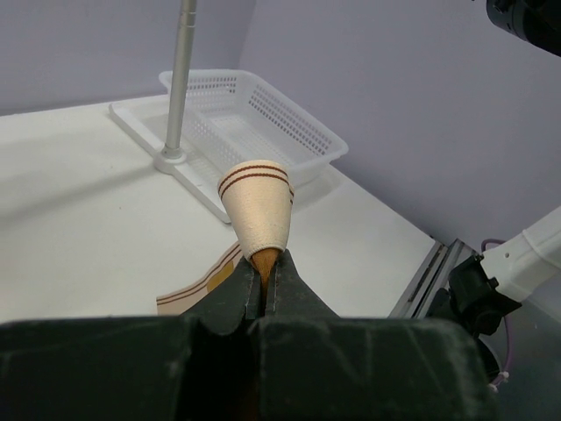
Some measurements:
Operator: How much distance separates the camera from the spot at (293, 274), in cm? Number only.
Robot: 10.7
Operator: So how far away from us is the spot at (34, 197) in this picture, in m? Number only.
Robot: 0.480
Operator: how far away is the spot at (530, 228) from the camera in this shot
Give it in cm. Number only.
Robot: 43.7
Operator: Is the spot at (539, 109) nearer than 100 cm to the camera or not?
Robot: yes
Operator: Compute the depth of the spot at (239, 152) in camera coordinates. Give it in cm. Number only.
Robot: 57.5
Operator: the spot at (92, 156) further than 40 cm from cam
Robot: yes
